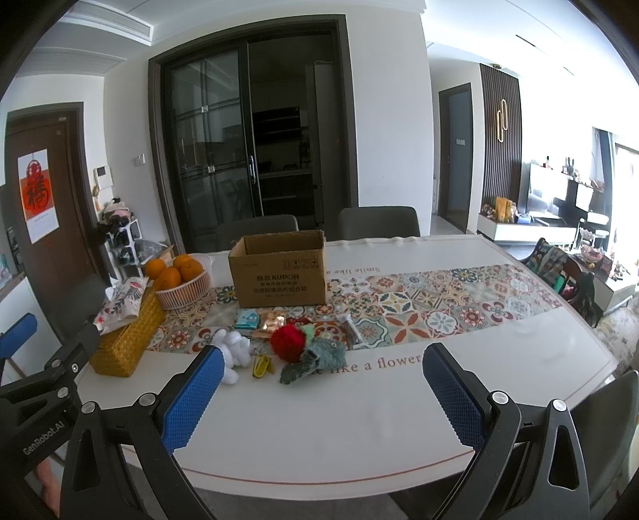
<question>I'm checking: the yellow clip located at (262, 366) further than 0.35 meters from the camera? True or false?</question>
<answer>true</answer>
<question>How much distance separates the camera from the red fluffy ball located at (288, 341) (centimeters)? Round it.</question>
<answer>around 45 centimeters</answer>
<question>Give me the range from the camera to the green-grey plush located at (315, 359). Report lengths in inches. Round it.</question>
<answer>around 15 inches</answer>
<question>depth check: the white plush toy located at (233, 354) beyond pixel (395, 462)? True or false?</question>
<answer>true</answer>
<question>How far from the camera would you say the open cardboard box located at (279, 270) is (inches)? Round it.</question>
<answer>around 23 inches</answer>
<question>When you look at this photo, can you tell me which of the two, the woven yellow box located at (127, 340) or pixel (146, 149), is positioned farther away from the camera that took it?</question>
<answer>pixel (146, 149)</answer>
